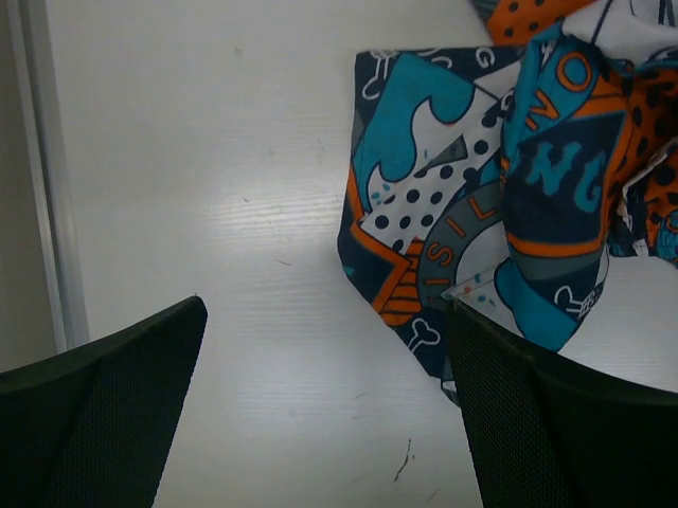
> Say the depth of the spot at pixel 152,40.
329 millimeters
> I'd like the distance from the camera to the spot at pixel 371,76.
317 millimeters
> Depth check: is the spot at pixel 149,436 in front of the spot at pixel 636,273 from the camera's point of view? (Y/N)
Y
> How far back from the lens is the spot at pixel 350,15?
315 millimeters
